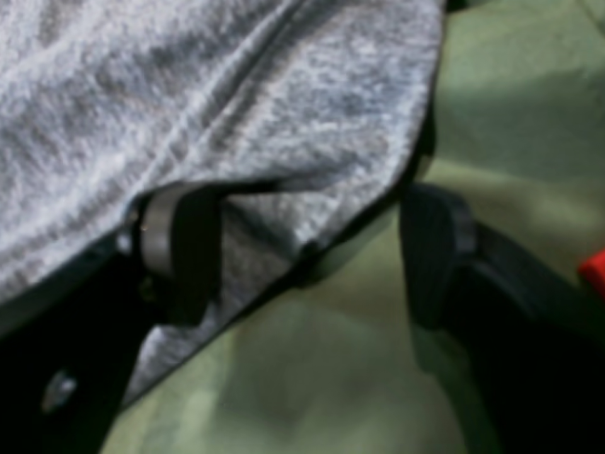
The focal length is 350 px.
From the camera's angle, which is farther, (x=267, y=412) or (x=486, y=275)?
(x=267, y=412)

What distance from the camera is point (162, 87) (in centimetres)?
13.0

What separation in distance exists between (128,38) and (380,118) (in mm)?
96

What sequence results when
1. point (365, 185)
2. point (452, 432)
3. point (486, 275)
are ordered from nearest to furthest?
point (486, 275) → point (452, 432) → point (365, 185)

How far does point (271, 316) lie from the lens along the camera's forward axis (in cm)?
10.3

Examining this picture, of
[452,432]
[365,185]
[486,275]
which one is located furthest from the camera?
[365,185]

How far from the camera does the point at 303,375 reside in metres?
0.10

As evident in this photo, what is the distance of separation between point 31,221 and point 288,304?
104 millimetres

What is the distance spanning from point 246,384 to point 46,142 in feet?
0.38

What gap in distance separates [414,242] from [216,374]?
0.222 feet

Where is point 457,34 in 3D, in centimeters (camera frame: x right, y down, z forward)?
(5.7, -7.1, 12.6)

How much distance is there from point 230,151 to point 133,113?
0.04m

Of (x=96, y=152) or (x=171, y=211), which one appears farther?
(x=96, y=152)

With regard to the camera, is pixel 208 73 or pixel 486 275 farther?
pixel 208 73

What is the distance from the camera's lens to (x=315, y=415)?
93 mm

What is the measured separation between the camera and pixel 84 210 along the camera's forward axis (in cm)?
12.6

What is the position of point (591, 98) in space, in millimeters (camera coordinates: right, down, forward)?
(97, -43, 114)

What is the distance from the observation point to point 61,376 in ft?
0.19

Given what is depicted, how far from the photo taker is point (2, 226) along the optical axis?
13.1cm

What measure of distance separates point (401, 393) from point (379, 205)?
0.06 m

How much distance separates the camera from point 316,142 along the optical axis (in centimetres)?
12.0

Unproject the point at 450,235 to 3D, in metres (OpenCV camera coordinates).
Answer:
(0.032, 0.002, 0.074)

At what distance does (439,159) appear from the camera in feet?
0.41
